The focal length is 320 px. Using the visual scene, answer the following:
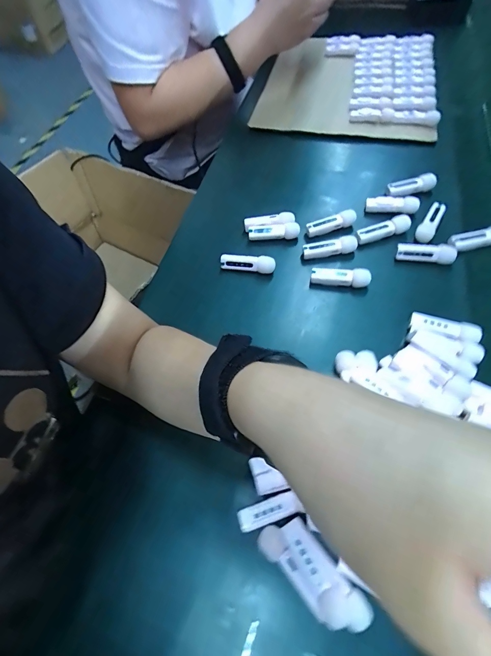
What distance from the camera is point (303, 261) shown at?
0.401 metres

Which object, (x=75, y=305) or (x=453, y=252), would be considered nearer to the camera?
(x=75, y=305)

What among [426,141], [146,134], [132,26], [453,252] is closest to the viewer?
[453,252]

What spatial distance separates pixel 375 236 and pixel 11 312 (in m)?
0.381

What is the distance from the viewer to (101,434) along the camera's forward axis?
0.906ft

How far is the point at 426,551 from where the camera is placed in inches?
3.04

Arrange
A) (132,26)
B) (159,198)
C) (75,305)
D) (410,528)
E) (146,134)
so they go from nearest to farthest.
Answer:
(410,528), (75,305), (132,26), (146,134), (159,198)

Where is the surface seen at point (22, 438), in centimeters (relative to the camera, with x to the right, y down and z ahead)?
(-12.6, 6.3, 18.2)

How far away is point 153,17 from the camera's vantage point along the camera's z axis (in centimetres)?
44.0

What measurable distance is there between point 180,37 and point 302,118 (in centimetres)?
35.9

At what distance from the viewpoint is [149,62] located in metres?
0.460

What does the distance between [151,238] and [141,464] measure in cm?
57.0

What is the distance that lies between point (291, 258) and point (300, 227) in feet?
0.139

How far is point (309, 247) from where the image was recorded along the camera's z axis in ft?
1.261

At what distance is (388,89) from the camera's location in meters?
0.550

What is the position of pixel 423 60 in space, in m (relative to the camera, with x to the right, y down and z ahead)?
(0.321, -0.483, 0.582)

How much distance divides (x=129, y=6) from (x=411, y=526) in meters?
0.605

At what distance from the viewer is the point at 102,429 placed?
0.278 metres

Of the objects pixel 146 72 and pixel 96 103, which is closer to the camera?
pixel 146 72

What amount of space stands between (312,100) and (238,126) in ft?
0.911

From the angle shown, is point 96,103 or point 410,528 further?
point 96,103

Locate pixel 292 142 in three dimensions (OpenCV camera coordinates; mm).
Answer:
(74, -297, 515)

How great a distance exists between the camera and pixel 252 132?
547 millimetres
